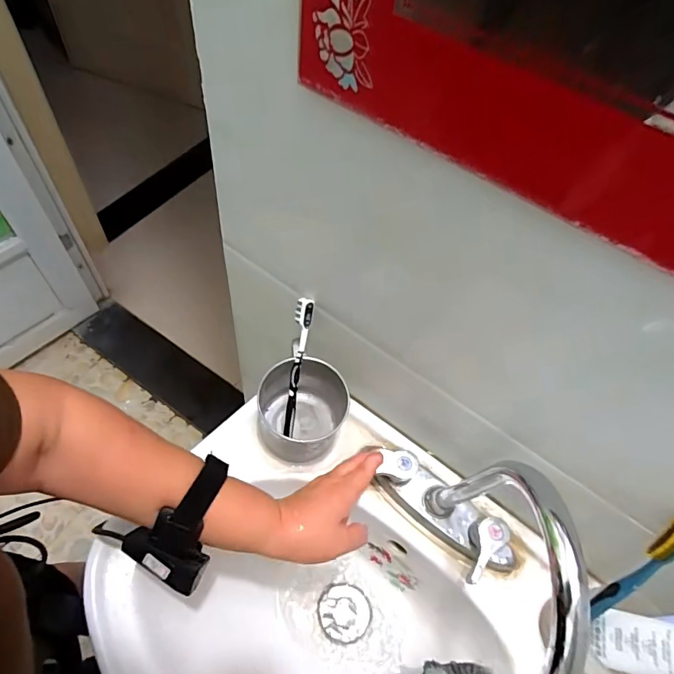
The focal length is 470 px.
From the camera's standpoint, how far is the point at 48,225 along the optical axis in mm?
1139

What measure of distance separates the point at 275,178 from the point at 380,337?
0.174 m

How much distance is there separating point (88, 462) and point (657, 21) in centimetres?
62.5

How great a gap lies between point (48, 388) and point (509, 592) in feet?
1.517

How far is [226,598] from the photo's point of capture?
496mm

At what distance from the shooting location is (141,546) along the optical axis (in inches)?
14.38

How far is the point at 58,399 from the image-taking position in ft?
0.996

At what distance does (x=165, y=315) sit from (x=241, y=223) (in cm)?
131.5

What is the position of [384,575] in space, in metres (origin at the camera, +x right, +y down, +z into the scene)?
(0.054, 0.285, 0.547)

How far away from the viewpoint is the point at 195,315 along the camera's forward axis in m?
1.671

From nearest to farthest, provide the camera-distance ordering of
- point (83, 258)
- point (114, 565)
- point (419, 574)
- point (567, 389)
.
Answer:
point (567, 389)
point (114, 565)
point (419, 574)
point (83, 258)

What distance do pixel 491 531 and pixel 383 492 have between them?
111 mm

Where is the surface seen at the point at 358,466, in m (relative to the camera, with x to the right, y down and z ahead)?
(0.019, 0.125, 0.443)

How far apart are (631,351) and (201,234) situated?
152.2 centimetres

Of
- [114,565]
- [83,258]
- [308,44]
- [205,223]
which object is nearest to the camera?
[308,44]

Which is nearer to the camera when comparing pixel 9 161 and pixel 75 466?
pixel 75 466

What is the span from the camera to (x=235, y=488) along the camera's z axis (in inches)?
14.72

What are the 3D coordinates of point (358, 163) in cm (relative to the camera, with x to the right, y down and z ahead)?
(1.3, -11.7, 32.8)

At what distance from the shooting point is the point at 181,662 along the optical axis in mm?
416

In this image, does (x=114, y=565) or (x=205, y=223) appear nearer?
(x=114, y=565)

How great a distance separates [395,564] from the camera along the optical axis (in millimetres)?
528

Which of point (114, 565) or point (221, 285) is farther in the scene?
point (221, 285)

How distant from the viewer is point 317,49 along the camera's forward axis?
27.7 centimetres
